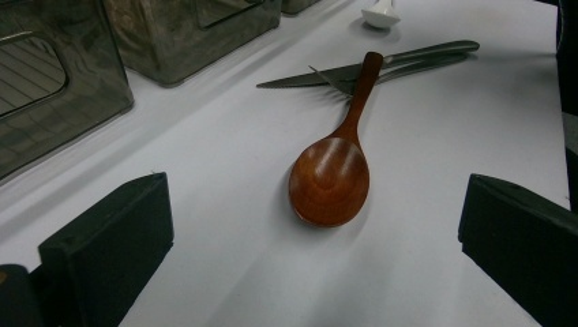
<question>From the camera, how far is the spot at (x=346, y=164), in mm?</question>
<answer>158 mm from the camera.</answer>
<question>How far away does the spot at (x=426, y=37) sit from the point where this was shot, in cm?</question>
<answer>Around 31.5 cm.</answer>
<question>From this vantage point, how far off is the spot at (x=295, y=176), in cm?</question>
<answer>15.3 cm from the camera.</answer>
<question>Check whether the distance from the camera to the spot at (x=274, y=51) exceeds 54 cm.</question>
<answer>No.</answer>
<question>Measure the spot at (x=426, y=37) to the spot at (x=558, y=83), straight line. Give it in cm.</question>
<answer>Just about 12.9 cm.</answer>
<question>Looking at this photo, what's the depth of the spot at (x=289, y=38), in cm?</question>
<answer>28.3 cm from the camera.</answer>
